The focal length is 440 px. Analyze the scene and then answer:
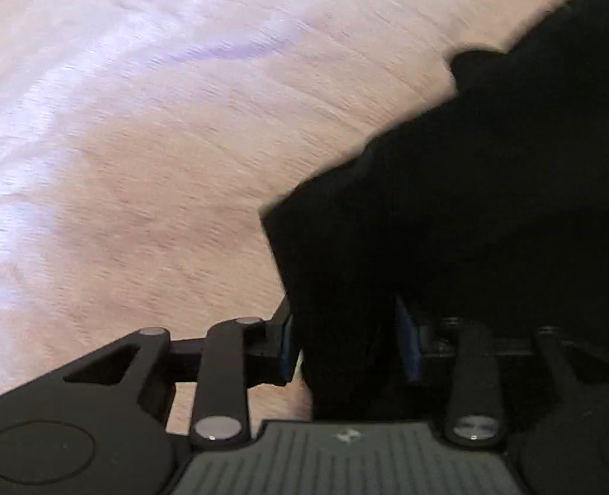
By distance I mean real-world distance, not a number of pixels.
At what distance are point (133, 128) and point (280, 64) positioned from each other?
120 millimetres

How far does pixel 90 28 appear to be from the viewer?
0.434 metres

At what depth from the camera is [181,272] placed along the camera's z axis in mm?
231

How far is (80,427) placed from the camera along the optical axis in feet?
0.198

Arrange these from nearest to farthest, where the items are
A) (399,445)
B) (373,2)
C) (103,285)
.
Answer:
(399,445), (103,285), (373,2)

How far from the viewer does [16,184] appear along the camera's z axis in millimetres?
305

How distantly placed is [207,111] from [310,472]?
280 mm

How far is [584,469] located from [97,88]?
0.415 metres

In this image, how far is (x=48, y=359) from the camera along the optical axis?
0.218m

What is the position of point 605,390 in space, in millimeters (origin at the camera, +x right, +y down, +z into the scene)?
(51, 27, 61)

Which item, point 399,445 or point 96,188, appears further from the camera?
point 96,188

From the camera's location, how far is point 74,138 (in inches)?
12.48

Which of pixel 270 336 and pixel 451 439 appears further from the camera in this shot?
pixel 270 336

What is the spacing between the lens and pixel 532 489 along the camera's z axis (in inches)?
1.81

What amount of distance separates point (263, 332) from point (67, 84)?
38.3cm

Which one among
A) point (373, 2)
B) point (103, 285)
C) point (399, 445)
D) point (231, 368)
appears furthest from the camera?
point (373, 2)

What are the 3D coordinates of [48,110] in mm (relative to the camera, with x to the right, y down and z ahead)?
(-245, -119, 352)

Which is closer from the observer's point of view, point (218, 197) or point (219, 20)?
point (218, 197)

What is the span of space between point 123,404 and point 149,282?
17.4 centimetres

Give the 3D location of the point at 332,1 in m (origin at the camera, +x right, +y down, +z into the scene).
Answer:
(0.020, -0.211, 0.339)

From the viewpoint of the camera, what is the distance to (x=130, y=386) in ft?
0.252

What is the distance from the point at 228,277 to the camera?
0.729ft

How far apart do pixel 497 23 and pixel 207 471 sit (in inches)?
13.71
